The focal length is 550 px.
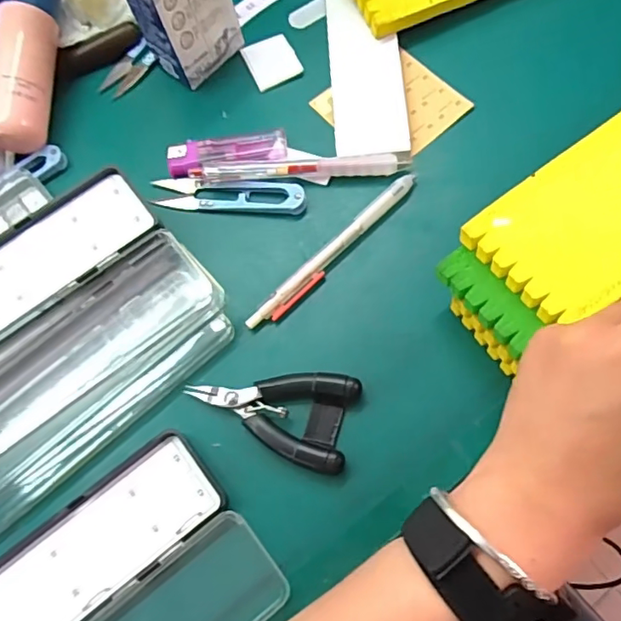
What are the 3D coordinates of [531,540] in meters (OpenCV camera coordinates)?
(0.089, 0.093, 0.213)

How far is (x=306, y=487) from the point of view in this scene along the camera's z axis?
0.958 ft

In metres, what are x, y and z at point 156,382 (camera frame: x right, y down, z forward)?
(-0.089, 0.042, 0.321)

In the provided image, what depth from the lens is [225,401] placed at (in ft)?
1.021

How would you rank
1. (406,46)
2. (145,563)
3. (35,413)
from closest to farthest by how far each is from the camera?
1. (145,563)
2. (35,413)
3. (406,46)

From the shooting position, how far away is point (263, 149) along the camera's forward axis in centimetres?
37.5

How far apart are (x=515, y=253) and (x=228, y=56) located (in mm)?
262

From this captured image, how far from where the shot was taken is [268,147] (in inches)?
14.76

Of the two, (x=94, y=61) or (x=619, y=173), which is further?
(x=94, y=61)

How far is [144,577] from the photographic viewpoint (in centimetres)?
28.2

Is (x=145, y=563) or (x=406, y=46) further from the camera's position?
(x=406, y=46)

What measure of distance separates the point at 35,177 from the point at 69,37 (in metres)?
0.118

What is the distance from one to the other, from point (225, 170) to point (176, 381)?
142mm

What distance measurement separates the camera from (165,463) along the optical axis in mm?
305

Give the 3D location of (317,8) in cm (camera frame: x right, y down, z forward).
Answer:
(0.6, -22.2, 42.0)

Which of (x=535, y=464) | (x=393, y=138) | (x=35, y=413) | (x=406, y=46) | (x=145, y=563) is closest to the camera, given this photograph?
(x=535, y=464)

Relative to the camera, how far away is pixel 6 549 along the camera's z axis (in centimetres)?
30.3

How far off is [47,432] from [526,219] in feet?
0.937

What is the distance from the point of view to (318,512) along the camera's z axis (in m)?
0.287

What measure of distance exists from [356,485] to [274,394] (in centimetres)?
6.8

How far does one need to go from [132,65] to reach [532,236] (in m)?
0.320

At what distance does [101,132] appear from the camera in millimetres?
413

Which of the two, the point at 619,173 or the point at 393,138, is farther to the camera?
the point at 393,138
